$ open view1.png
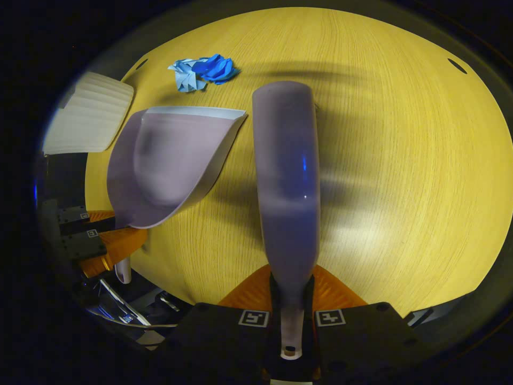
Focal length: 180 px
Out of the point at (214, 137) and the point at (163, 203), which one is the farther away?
The point at (163, 203).
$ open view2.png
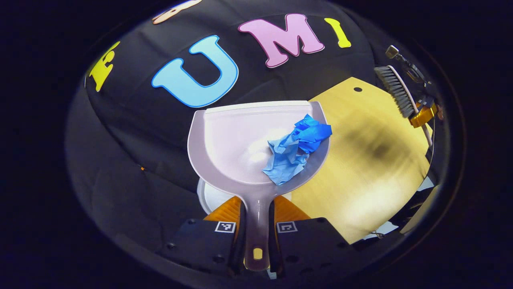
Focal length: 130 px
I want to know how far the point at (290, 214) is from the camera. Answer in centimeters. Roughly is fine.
10 cm.
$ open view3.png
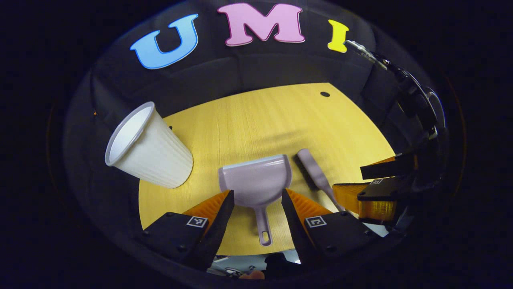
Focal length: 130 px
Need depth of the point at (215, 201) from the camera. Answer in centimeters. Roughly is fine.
11 cm.
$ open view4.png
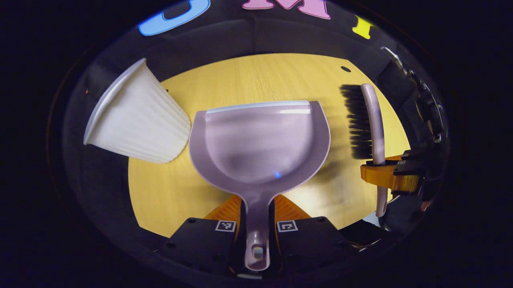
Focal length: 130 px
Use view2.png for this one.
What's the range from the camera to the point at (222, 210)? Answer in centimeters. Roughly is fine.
10 cm.
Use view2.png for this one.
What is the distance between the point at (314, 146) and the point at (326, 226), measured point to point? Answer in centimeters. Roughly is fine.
12 cm.
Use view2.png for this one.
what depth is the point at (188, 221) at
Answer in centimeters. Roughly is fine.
7 cm.
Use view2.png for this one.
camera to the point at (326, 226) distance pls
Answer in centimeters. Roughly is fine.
6 cm.
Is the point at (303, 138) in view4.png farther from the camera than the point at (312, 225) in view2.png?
Yes.
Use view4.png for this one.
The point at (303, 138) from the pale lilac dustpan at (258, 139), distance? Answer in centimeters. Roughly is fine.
6 cm.
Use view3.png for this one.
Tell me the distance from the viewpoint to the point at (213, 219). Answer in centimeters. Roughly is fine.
8 cm.
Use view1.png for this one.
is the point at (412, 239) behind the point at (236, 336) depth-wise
Yes.
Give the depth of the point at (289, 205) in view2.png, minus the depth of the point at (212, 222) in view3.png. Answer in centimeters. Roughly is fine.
4 cm.
